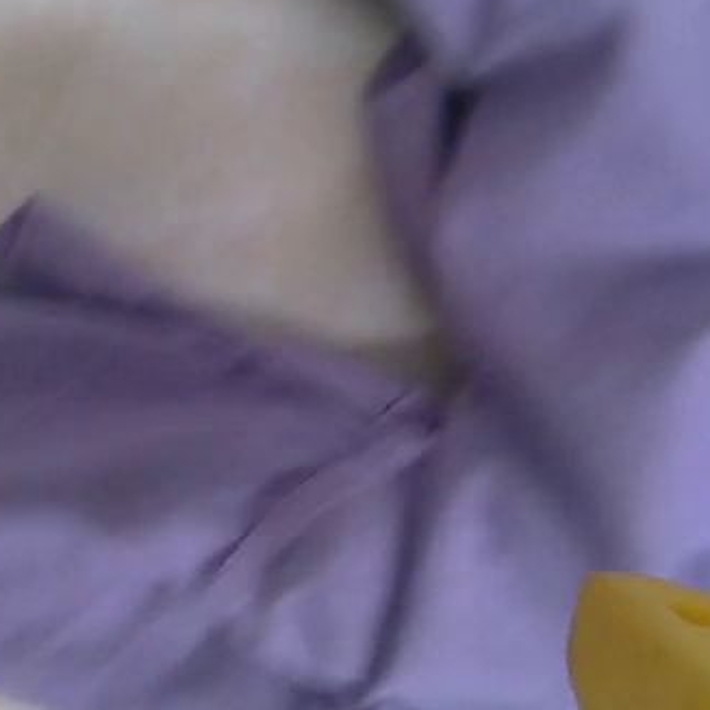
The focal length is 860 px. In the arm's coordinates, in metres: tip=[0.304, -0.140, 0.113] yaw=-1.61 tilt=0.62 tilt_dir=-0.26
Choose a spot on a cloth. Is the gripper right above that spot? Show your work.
Cloth: pixel (187, 533)
Spot straight below the gripper: (179, 527)
Gap right in the picture ≈ 0.002 m
Gap up in the picture ≈ -0.001 m
Picture right, in the arm's axes = (cos(yaw), sin(yaw)) = (cos(-1.61), sin(-1.61)) = (-0.039, -0.999)
Picture up, in the arm's axes = (-sin(yaw), cos(yaw)) = (0.999, -0.039)
Move = gap right * picture right + gap up * picture up = 0.002 * (-0.039, -0.999) + (-0.001) * (0.999, -0.039) = (-0.001, -0.002) m
New position = tip + move = (0.304, -0.140) + (-0.001, -0.002) = (0.303, -0.142) m
Distance to move = sqrt((-0.001)^2 + (-0.002)^2) = 0.002 m
Lined up (within 0.02 m)? 0.002 < 0.02, so yes
